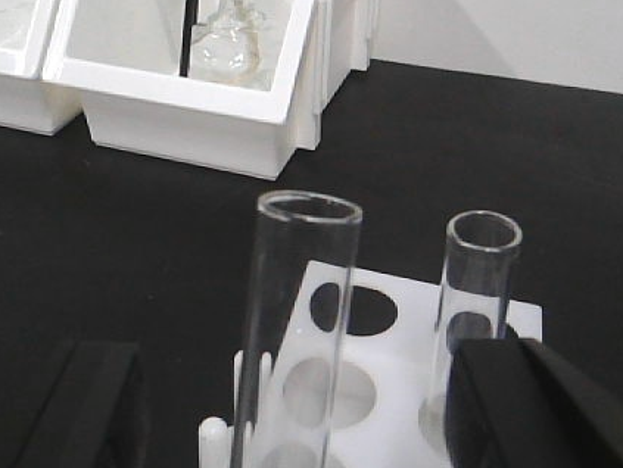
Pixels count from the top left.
**Question:** Any idea how far the point at x=198, y=214 is from the white rack at x=396, y=377?
**Answer:** about 24.0 centimeters

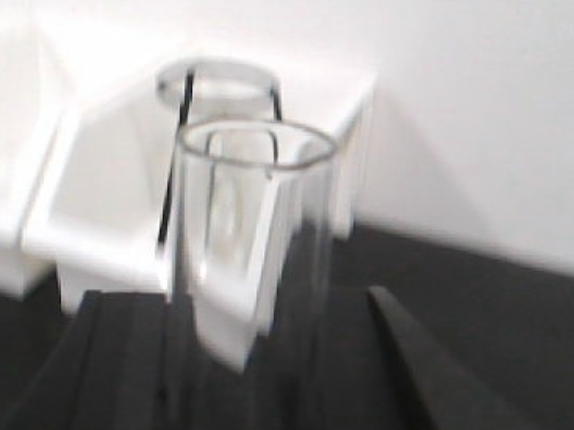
**Question:** Any idea how far the point at x=277, y=216 is from the point at x=299, y=247?
**Answer:** about 0.5 centimeters

